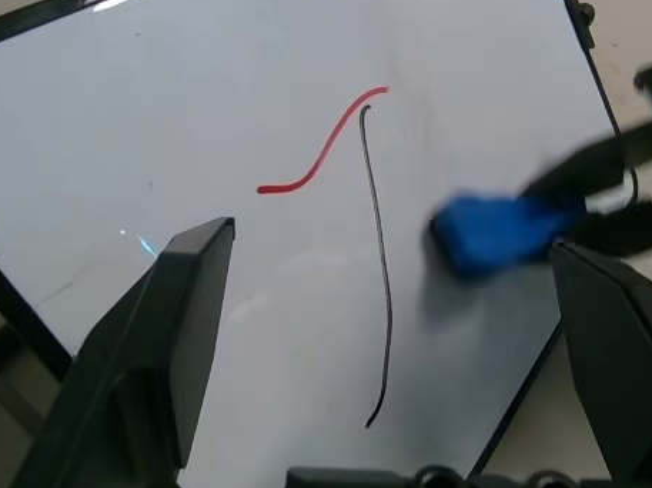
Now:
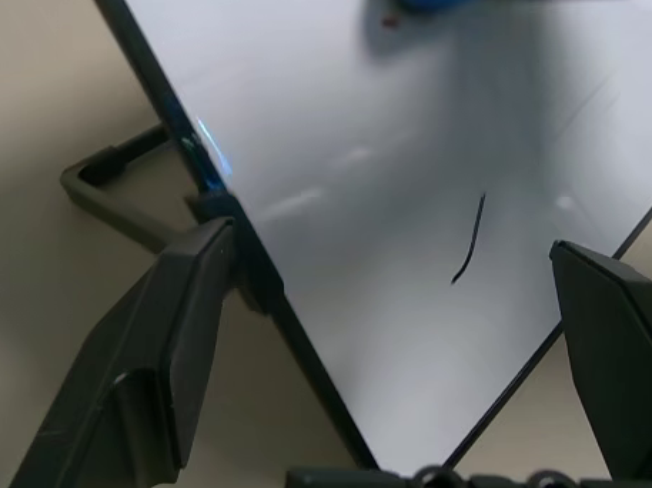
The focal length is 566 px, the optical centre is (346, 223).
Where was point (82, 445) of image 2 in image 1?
on the gripper
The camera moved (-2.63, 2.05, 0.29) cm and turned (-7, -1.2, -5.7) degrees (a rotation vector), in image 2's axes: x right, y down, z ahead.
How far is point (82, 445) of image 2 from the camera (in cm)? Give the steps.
In image 1: it moves with the camera, so can't triangulate
Depth by eye: about 6.6 cm
